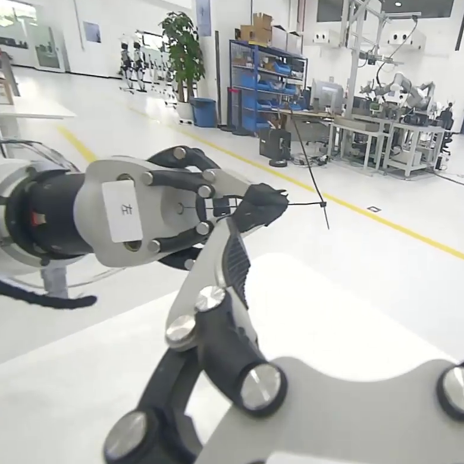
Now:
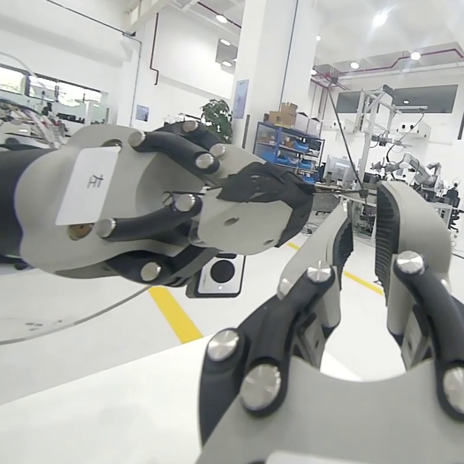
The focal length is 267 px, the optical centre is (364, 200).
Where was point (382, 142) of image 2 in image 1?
[371, 60]
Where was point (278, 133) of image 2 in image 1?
[254, 53]
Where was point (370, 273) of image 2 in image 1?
[364, 200]
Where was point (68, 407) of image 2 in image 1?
[124, 332]
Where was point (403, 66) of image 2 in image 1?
out of view
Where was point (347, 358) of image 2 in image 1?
[345, 275]
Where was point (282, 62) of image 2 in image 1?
out of view
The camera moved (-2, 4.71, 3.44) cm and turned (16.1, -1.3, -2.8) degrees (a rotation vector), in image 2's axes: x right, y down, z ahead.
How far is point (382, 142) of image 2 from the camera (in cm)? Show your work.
In image 1: (371, 60)
Lens distortion: small
Corrected for the turn = (371, 60) rotated by (-16.1, 1.3, 2.8) degrees = (381, 146)
Parallax in y = 146 − 142 = 4 px, too small to triangulate
Estimated depth ≈ 482.7 cm
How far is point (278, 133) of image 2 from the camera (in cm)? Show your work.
In image 1: (254, 53)
Lens distortion: small
Corrected for the turn = (254, 53) rotated by (-16.1, 1.3, 2.8) degrees = (277, 136)
Parallax in y = 136 − 133 = 3 px, too small to triangulate
Estimated depth ≈ 536.4 cm
